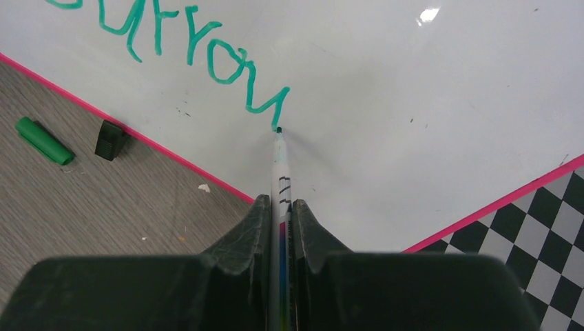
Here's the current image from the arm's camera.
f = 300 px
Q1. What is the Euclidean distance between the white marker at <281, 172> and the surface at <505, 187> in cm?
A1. 13.4 centimeters

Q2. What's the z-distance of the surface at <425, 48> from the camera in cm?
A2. 13.8 centimeters

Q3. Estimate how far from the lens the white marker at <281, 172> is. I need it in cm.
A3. 15.2 centimeters

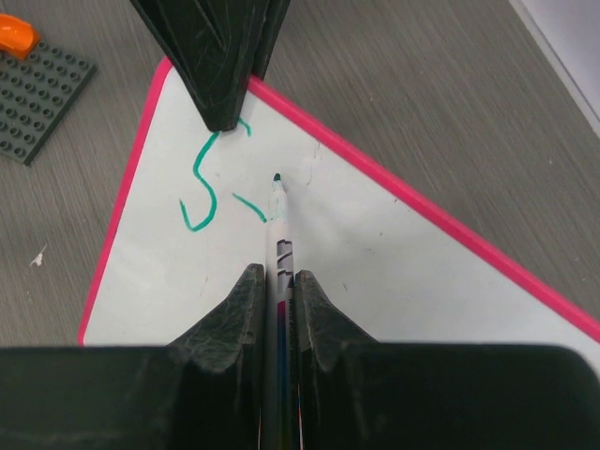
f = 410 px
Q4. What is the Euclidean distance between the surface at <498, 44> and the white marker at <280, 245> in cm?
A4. 48.0 centimeters

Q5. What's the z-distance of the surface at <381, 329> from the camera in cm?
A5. 19.9 centimeters

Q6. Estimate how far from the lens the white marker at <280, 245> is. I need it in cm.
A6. 14.8 centimeters

